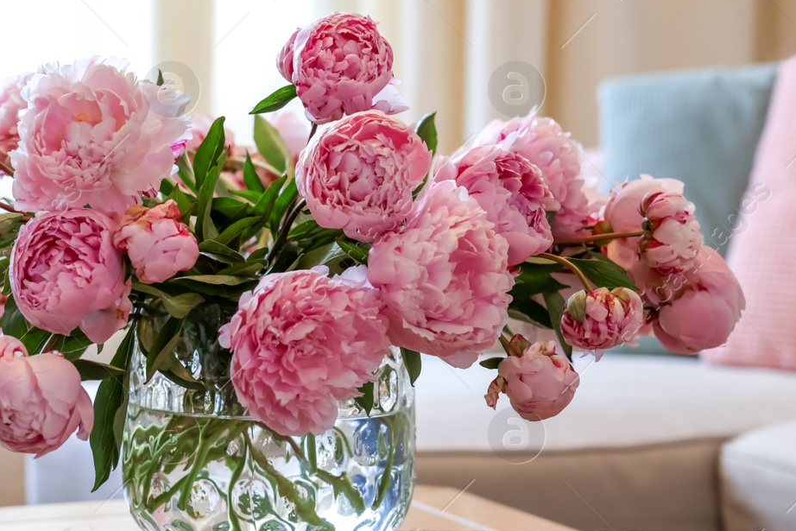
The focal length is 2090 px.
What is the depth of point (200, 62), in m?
2.942
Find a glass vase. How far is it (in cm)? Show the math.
Pixel: (262, 479)
Endpoints: (123, 440), (400, 518)
Span in the image = sqrt((400 - 123)^2 + (518 - 440)^2) = 288 px
Physical span ≈ 16.3 cm
Depth = focal length * physical span / span in the image = 2090 * 16.3 / 288 = 118.3 cm
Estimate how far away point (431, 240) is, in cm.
107.8
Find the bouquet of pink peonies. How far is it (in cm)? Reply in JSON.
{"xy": [237, 242], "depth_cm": 117.2}
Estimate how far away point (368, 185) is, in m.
1.074
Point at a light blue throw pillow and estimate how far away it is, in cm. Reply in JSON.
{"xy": [710, 131], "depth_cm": 259.9}
